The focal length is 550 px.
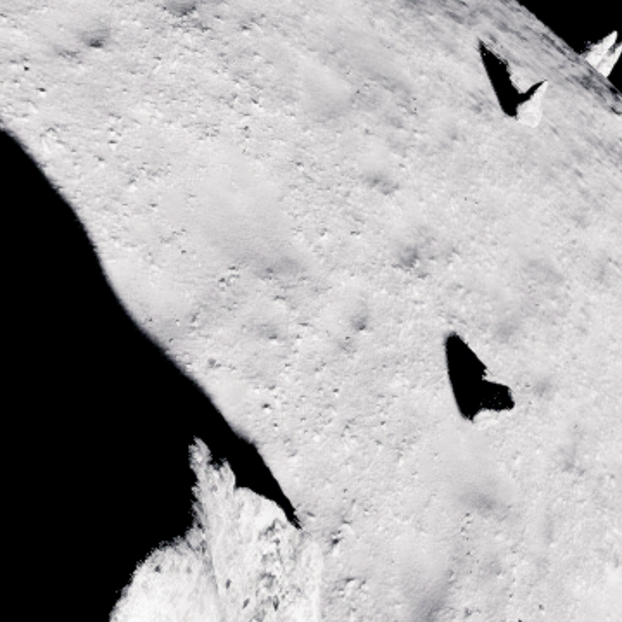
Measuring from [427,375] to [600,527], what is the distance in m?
4.17

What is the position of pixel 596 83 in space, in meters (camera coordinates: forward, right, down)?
(17.84, 8.11, -6.56)

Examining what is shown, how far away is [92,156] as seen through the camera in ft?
16.2

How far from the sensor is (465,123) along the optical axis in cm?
988

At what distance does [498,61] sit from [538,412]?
7223 mm

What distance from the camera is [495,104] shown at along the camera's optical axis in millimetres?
10986

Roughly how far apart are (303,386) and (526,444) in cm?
406

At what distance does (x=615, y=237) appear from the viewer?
12.9 m

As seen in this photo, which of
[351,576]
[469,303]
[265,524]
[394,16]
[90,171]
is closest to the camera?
[265,524]

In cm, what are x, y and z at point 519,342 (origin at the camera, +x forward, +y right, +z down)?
(885, 304, 51)

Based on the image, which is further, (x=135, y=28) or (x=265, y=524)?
(x=135, y=28)

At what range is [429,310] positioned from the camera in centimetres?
757

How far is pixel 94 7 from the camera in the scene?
219 inches

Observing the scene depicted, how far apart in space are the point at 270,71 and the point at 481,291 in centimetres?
427

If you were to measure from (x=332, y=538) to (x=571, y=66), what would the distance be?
51.7ft

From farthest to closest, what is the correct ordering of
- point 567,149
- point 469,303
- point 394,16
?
1. point 567,149
2. point 394,16
3. point 469,303

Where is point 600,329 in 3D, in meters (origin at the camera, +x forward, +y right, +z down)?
(10.93, 5.14, 0.37)

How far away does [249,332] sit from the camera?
5.53 metres

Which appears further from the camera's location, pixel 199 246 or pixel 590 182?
pixel 590 182

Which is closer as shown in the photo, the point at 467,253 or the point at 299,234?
the point at 299,234

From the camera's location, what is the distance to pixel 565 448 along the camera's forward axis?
8905 millimetres

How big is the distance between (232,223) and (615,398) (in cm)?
813

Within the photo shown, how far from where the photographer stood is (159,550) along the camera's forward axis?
1829 millimetres
